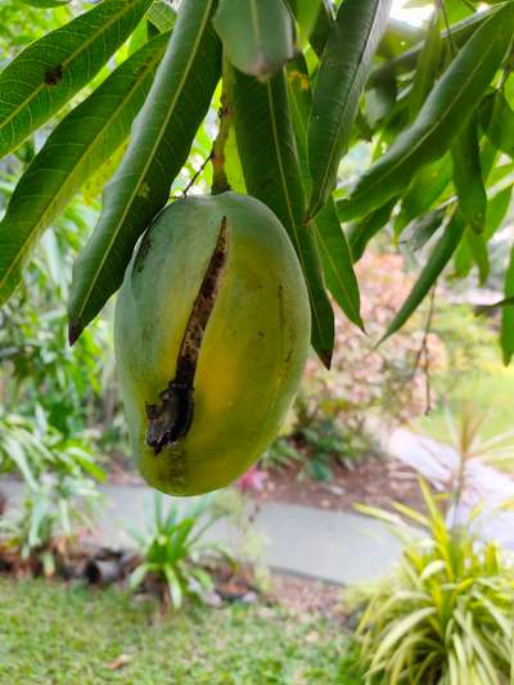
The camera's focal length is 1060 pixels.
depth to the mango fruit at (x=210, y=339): 441 mm
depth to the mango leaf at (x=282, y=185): 479 mm
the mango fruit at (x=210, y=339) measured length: 127 mm
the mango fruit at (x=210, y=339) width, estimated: 82 mm
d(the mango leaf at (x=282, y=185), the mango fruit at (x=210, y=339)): 85 mm
